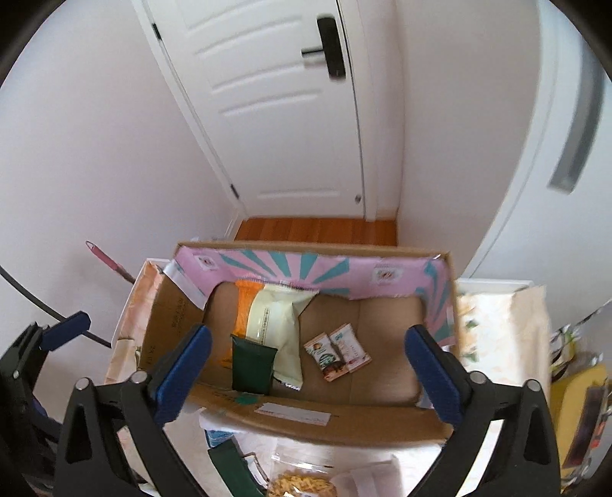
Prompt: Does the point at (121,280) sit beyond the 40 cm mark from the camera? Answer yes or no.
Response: yes

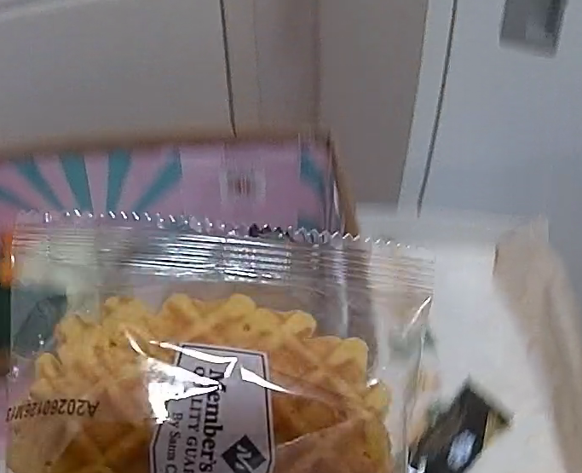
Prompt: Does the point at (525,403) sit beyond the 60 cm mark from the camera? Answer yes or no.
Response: no

